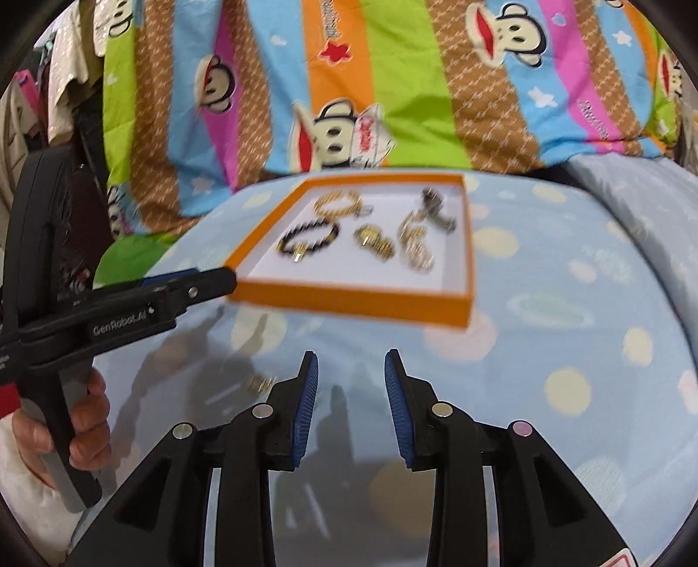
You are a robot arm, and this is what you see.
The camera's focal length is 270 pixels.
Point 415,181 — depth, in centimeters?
30.3
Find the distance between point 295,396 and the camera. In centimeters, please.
8.5
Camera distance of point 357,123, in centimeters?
45.6
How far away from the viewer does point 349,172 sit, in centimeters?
41.0
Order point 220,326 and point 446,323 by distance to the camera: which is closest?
point 446,323
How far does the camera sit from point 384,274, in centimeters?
22.1
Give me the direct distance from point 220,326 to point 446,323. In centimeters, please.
18.3
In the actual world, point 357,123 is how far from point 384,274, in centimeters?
39.7
